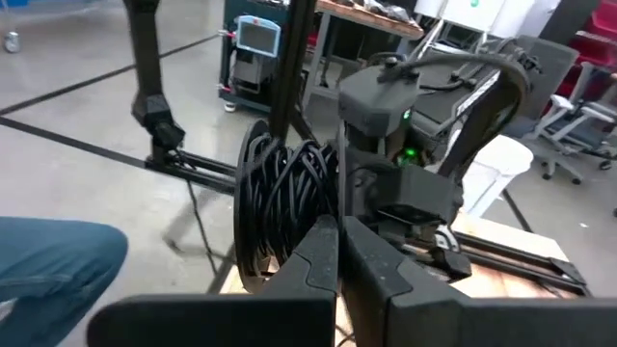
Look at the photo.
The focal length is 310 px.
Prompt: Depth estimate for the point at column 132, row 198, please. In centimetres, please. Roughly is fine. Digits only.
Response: 166

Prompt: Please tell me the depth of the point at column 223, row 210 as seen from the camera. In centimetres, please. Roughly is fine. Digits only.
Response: 173

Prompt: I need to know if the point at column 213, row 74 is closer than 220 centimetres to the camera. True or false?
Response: false

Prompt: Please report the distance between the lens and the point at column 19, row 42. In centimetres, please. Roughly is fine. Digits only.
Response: 285

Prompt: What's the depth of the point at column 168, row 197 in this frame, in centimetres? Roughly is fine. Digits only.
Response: 172

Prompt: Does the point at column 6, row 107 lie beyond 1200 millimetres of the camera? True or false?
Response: true

